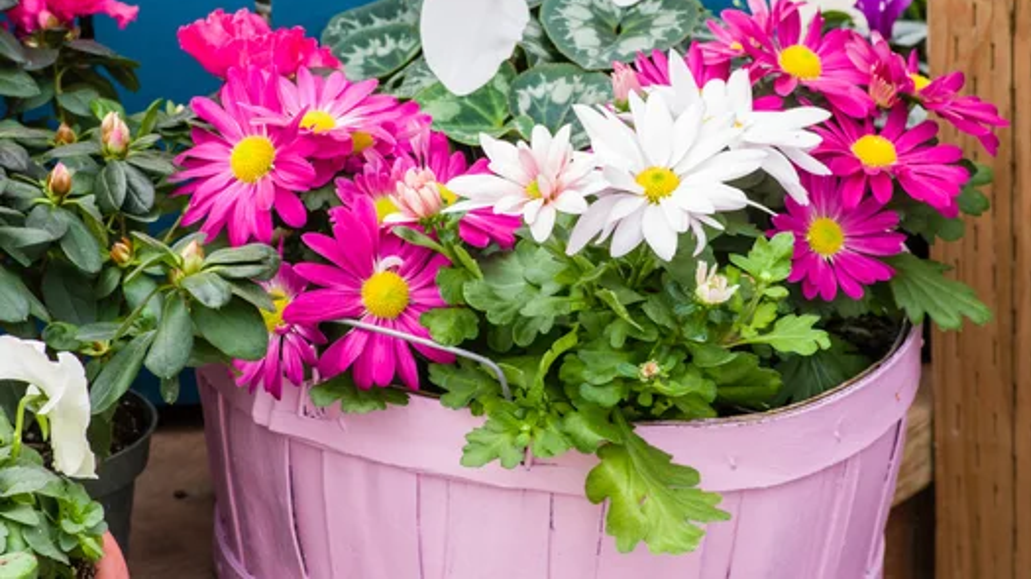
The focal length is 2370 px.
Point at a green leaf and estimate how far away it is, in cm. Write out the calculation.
Pixel: (613, 24)
Edges: (544, 26), (698, 20)
Apparent span = sqrt((698 - 544)**2 + (26 - 20)**2) = 154 px
Real span ~ 6.4 cm
Distance from the camera = focal length * real span / apparent span = 2370 * 6.4 / 154 = 98.5 cm
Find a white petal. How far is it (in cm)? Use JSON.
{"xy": [472, 18], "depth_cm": 83.7}
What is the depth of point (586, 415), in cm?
78.4
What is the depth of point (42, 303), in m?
0.828
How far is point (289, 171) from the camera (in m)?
0.824
